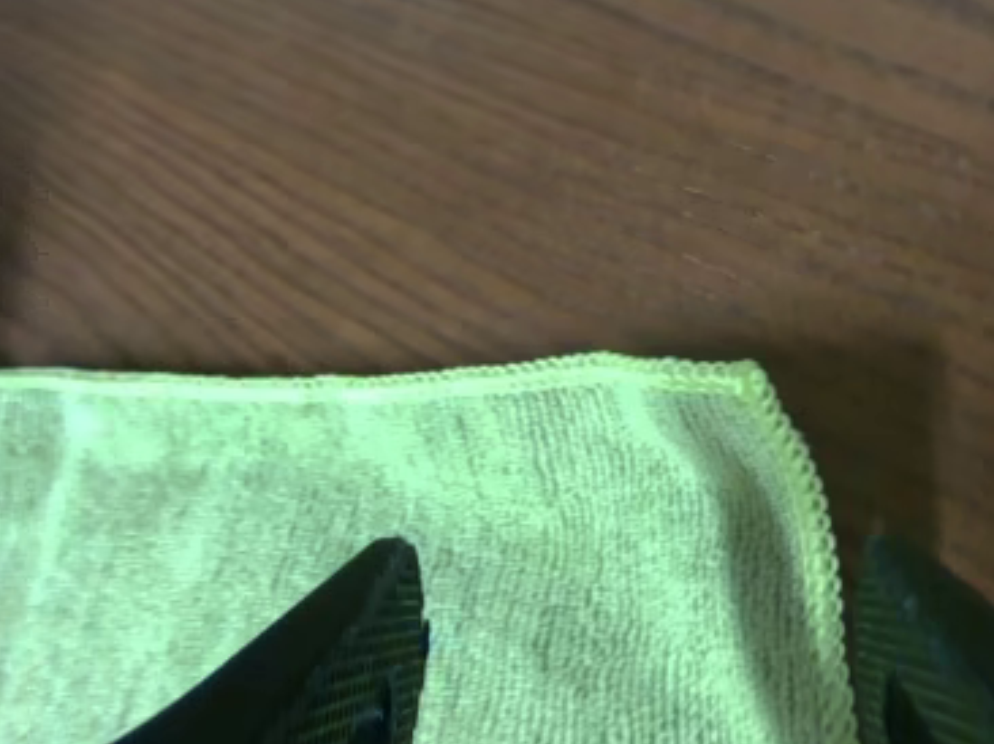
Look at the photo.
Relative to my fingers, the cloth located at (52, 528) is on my left.
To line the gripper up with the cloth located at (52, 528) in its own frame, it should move 12 cm left and 5 cm down.
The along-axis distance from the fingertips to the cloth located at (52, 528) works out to 7 cm.
